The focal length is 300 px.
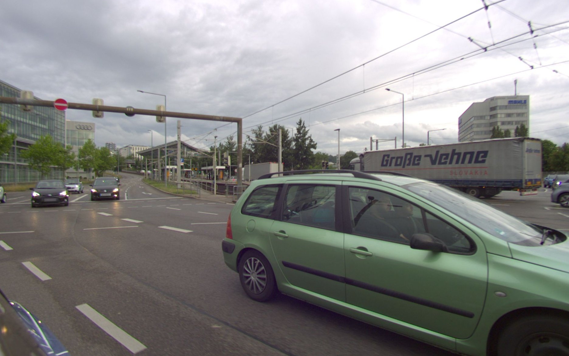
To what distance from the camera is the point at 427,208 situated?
365 cm

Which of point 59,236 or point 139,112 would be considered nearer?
point 59,236

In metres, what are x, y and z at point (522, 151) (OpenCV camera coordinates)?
(15.06, -1.63, 19.57)

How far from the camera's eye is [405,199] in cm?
375

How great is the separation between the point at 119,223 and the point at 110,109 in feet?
29.5

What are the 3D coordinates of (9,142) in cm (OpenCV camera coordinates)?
(-2825, -353, 3040)

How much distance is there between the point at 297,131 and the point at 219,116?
39545mm

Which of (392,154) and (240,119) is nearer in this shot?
(240,119)

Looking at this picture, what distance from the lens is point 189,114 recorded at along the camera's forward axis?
18302 mm

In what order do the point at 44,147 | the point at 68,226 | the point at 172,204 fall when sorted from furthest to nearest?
the point at 44,147
the point at 172,204
the point at 68,226

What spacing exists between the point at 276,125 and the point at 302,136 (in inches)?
434

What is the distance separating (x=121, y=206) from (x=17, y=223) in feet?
20.6

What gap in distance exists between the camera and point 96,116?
645 inches

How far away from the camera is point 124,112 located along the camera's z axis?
54.9ft

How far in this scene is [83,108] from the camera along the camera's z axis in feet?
51.7

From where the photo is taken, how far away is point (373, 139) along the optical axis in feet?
177

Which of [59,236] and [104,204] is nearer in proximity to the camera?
[59,236]

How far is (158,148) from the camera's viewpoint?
59.0 m

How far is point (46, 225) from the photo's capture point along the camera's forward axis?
9.63 meters

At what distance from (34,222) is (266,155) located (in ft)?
183

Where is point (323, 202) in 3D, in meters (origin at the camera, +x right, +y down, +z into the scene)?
(0.44, 0.27, 3.44)

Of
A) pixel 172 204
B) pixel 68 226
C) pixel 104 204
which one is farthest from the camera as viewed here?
pixel 104 204

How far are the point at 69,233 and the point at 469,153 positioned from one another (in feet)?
79.0
